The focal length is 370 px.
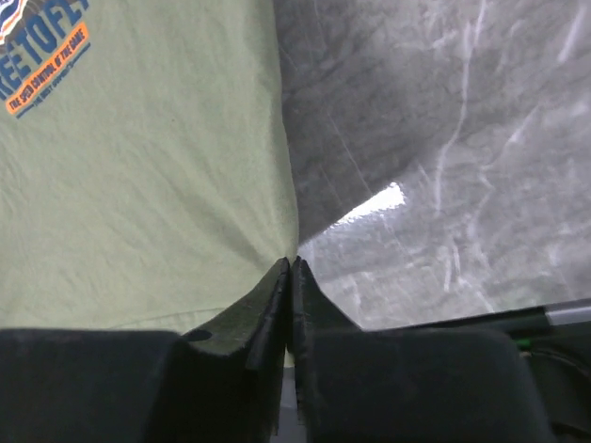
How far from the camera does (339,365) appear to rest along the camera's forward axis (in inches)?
1.25

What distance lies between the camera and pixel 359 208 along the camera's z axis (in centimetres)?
25.6

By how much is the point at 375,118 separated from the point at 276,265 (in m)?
0.136

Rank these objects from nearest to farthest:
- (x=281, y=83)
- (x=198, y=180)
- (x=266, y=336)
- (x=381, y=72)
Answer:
(x=266, y=336), (x=381, y=72), (x=281, y=83), (x=198, y=180)

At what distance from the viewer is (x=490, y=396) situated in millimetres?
30

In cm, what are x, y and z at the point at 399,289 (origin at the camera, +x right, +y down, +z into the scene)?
(7.6, 4.9, 26.7)

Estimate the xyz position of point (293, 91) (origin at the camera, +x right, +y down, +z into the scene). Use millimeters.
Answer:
(-2, -86, 243)

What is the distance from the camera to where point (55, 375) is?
0.032 metres

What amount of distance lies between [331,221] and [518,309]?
0.137 metres

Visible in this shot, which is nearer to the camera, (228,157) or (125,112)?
(228,157)

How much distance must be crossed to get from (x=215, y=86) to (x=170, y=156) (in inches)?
2.51

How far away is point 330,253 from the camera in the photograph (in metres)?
0.279

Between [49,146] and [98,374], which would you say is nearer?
[98,374]

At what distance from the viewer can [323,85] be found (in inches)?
9.20

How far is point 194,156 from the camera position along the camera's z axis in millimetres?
271

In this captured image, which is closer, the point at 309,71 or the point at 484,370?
the point at 484,370

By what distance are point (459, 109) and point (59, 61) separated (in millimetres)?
309

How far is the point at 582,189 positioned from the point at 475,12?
112mm

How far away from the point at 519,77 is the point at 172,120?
223 millimetres

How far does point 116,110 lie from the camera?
294 mm

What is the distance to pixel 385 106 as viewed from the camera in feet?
0.734

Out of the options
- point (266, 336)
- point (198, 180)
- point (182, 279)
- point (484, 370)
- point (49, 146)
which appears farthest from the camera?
point (49, 146)

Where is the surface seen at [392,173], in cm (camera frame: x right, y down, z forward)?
(6.3, -3.1, 23.7)
